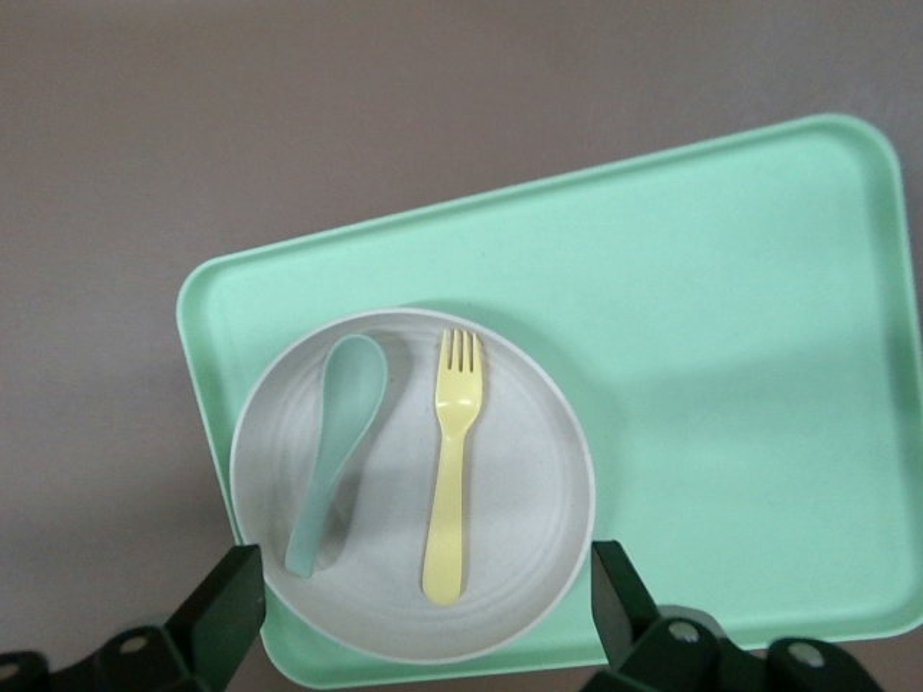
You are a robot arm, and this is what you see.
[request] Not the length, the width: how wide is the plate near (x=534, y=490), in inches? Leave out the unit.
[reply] 7.6
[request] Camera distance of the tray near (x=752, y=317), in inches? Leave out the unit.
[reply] 11.2
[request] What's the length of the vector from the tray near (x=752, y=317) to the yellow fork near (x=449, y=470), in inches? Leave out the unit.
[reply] 7.0
